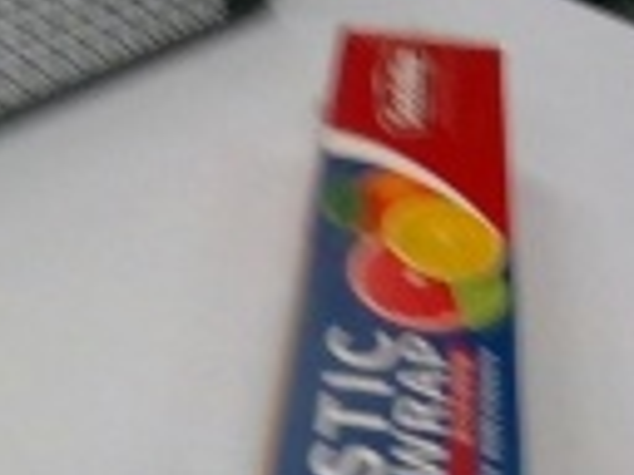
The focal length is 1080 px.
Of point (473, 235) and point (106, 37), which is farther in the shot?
point (106, 37)

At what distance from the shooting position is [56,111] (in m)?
0.400

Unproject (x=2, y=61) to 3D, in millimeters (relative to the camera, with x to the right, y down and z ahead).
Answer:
(-124, -69, 420)

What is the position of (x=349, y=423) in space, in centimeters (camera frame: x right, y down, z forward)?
(0.6, 3.9, 22.5)

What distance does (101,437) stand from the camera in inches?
11.07

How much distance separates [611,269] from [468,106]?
0.079 metres

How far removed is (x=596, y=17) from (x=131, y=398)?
0.301m

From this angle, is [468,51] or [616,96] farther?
[616,96]

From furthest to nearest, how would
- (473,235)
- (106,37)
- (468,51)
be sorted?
(106,37)
(468,51)
(473,235)

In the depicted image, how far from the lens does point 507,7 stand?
497 millimetres

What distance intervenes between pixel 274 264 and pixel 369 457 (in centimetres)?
13.5

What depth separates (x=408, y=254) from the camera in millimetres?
271

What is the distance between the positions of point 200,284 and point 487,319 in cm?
10.9

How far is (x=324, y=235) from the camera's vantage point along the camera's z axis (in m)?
0.273

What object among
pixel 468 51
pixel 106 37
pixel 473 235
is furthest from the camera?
pixel 106 37

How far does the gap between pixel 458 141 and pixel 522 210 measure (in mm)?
77

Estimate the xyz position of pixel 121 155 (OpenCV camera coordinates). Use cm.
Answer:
(-7.0, -2.9, 38.2)

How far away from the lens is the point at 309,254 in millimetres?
266

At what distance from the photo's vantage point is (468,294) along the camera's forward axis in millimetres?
262

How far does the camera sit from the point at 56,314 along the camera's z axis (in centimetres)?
31.6

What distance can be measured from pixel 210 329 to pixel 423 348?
0.093m

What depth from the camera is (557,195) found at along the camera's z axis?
39.1cm
